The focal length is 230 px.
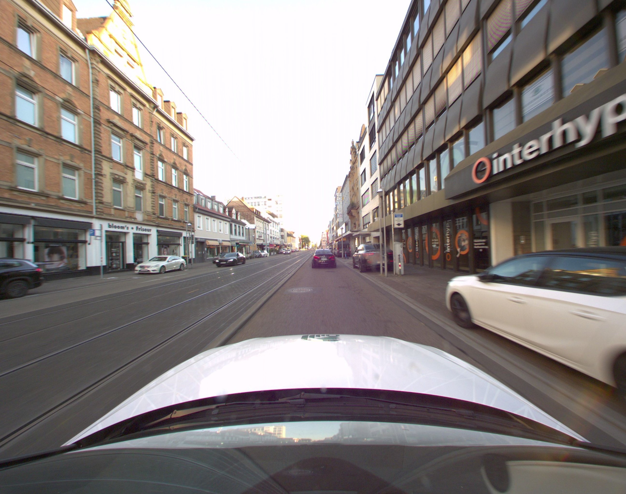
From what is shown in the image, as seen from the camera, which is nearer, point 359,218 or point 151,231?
point 151,231

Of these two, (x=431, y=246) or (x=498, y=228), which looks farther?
(x=431, y=246)

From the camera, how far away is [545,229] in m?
8.46

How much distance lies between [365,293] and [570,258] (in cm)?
562

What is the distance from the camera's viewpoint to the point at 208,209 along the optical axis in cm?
3703

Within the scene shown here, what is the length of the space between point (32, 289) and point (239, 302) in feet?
33.7

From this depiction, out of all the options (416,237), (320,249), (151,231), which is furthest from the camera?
(151,231)

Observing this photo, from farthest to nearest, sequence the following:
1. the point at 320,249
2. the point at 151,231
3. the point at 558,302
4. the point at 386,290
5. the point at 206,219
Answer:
the point at 206,219, the point at 151,231, the point at 320,249, the point at 386,290, the point at 558,302

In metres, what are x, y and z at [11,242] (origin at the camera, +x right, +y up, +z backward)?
(-16.48, 0.18, -12.60)

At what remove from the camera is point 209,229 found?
35.5 metres

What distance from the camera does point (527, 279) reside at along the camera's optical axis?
309cm

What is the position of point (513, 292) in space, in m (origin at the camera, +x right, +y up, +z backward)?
(2.62, -0.62, -3.13)

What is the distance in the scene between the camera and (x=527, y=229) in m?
9.03

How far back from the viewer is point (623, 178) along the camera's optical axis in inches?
238

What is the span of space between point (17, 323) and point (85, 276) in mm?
14654

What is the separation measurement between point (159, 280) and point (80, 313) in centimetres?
826

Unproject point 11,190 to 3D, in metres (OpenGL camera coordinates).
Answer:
(-16.45, 2.90, -12.58)

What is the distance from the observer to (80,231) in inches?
658

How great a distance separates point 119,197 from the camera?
63.7 ft

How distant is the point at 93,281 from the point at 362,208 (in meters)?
30.6

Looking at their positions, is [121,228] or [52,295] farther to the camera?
[121,228]

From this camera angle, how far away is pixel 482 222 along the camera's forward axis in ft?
31.8

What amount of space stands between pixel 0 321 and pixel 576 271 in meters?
10.8
